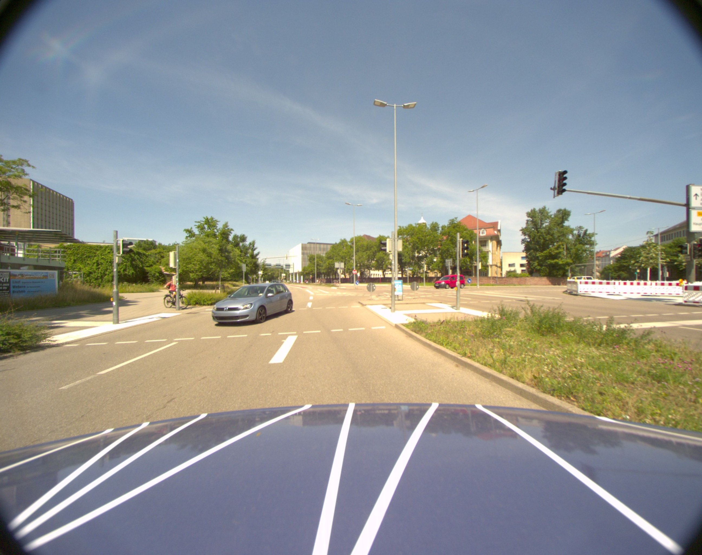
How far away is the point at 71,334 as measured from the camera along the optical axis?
8.08 metres

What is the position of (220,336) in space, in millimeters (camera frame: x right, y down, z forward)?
(-4142, 1762, 7719)

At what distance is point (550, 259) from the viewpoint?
65.9m

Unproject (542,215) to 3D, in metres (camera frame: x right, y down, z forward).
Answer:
(54.79, -18.51, 70.90)

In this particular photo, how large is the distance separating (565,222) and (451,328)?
325ft

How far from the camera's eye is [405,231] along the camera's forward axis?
2992 inches

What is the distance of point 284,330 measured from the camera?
27.3ft

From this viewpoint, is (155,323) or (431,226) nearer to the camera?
(155,323)

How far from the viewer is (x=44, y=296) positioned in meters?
13.4

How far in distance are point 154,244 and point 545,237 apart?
11567 centimetres

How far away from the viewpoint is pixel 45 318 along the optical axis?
34.7 ft

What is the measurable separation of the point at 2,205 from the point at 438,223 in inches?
3198

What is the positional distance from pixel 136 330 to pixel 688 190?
84.2 feet

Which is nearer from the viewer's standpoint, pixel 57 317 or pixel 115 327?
pixel 115 327

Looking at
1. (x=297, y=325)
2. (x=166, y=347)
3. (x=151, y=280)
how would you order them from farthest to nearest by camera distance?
1. (x=151, y=280)
2. (x=297, y=325)
3. (x=166, y=347)

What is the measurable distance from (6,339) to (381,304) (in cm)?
1297

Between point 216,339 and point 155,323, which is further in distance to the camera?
point 155,323

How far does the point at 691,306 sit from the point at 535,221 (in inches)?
2918

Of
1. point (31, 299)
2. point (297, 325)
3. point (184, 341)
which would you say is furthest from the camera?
point (31, 299)

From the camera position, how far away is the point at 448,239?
6862cm

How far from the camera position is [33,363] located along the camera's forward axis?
216 inches

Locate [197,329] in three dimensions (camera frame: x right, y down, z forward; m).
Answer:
(-5.66, 1.78, 8.98)

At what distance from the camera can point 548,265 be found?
6684 cm
